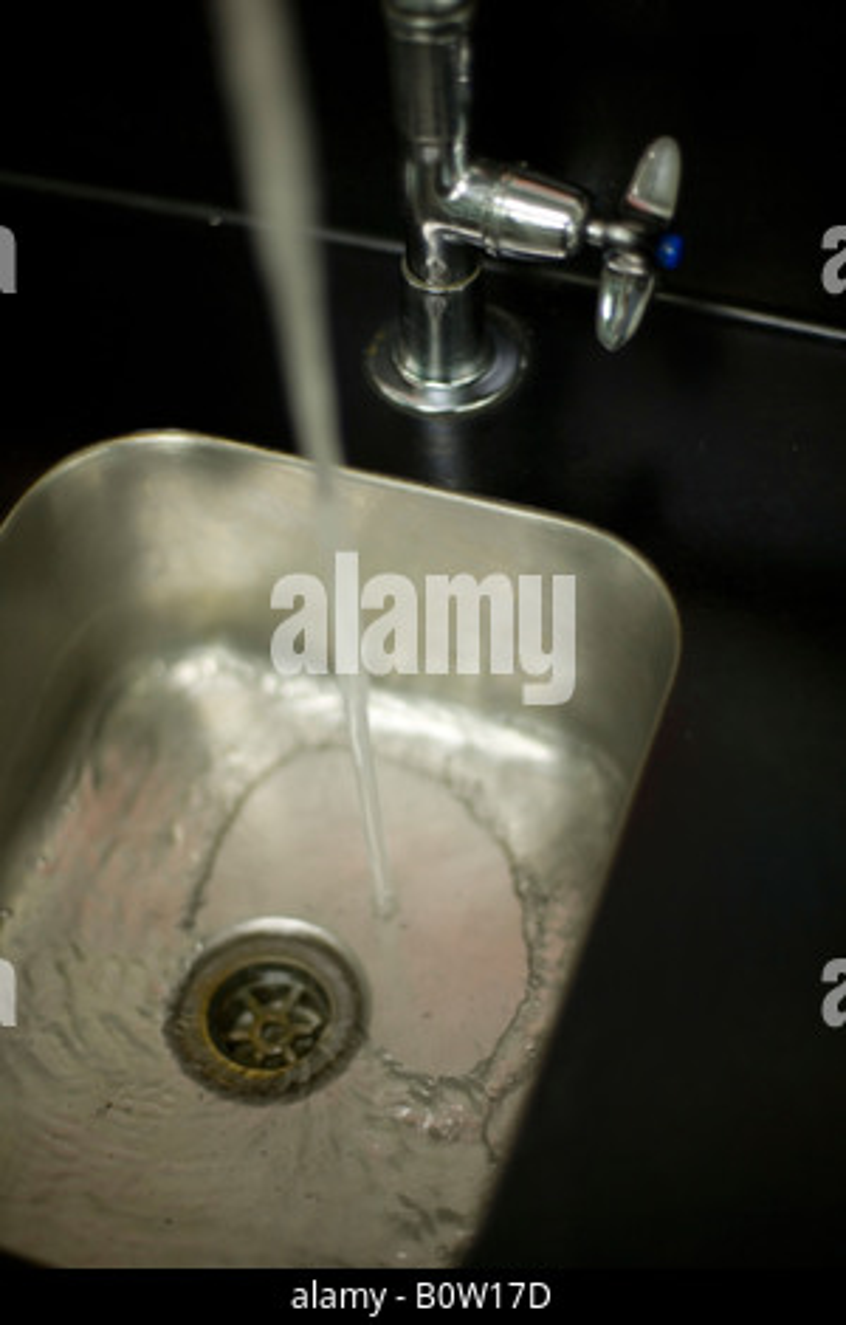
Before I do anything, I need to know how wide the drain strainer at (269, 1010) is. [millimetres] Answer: around 67 millimetres
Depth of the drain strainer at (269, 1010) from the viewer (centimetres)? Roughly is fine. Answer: around 64 centimetres
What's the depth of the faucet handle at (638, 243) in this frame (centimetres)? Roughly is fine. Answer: around 57 centimetres
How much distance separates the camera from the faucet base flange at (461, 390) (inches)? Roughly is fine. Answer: around 25 inches
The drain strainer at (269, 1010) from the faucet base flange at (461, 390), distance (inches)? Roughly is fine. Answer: around 9 inches
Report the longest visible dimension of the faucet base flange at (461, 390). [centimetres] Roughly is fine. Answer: around 5 centimetres
